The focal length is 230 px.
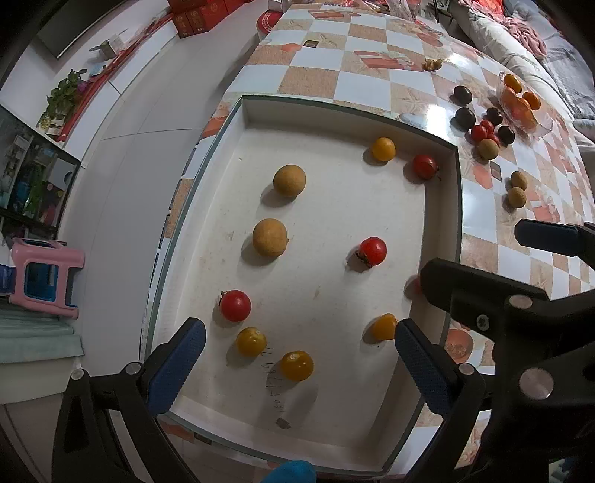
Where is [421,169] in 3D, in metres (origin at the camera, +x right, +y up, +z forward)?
(0.109, 0.076, 0.176)

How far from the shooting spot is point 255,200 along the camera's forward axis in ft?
0.628

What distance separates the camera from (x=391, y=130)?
0.176 meters

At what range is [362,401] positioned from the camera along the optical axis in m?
0.154

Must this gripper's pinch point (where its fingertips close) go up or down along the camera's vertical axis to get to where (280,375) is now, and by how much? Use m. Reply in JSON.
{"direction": "down", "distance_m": 0.061}

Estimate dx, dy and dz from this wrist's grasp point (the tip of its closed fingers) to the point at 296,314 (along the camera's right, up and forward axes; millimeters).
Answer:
(-2, -11, 40)

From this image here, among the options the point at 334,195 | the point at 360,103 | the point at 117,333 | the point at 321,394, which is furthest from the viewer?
the point at 117,333

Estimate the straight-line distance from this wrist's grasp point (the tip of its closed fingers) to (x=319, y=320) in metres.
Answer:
0.044

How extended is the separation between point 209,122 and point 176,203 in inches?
4.07

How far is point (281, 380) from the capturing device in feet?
0.528

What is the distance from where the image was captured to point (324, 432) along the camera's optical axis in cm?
15.1

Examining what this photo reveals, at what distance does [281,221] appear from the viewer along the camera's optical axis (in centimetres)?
18.6

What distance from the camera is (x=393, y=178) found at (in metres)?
0.189

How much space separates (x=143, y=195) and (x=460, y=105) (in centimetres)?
114.3

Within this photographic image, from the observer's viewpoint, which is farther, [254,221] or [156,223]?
[156,223]

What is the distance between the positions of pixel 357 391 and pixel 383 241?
12.5 centimetres

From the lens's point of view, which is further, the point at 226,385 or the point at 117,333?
the point at 117,333

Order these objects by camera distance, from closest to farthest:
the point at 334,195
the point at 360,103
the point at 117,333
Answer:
the point at 334,195 → the point at 360,103 → the point at 117,333

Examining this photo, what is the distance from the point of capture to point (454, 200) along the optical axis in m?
0.157

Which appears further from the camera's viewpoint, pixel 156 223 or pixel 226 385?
pixel 156 223

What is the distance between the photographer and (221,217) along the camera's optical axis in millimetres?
191

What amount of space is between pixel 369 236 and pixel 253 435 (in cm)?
19.9

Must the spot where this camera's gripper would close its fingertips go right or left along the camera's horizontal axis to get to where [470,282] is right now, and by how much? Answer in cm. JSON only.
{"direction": "right", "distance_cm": 5.6}

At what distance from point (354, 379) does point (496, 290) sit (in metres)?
0.141

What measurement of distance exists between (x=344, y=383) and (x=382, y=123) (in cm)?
22.3

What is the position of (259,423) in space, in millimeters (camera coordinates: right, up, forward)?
(-35, -146, 155)

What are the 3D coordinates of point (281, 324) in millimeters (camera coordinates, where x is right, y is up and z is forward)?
(-14, -54, 169)
